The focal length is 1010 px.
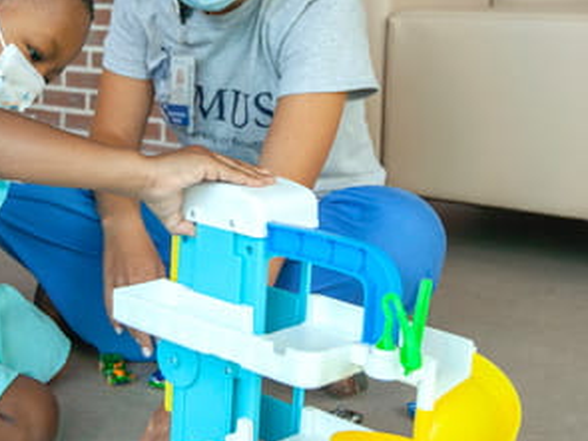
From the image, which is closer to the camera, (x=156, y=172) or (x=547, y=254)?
(x=156, y=172)

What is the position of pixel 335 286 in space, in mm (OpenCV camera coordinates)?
(51, 82, 1303)

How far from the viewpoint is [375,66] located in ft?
6.55

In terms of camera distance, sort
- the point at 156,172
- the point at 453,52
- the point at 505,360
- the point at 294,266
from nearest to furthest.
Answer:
1. the point at 156,172
2. the point at 294,266
3. the point at 505,360
4. the point at 453,52

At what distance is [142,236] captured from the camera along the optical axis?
1214 mm

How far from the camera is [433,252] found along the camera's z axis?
129 centimetres

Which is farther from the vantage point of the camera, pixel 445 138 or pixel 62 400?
pixel 445 138

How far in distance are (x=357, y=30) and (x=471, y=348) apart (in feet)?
1.95

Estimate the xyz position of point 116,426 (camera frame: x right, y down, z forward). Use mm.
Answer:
(-202, 233, 1159)

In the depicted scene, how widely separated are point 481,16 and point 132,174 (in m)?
1.27

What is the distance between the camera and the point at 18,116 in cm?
83

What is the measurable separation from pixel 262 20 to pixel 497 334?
24.7 inches

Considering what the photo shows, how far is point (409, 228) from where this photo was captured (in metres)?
1.25

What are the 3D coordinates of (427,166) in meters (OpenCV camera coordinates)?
(0.26, -0.11, 2.04)

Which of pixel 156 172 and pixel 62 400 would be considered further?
pixel 62 400

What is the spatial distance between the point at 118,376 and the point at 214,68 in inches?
16.4

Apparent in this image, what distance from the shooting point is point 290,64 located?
1204mm

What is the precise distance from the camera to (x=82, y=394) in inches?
49.3

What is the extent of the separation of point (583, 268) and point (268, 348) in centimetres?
143

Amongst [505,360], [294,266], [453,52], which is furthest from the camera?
[453,52]

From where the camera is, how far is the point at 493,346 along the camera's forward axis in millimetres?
1528

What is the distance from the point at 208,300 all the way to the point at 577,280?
1.27 metres

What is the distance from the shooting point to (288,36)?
1.23m
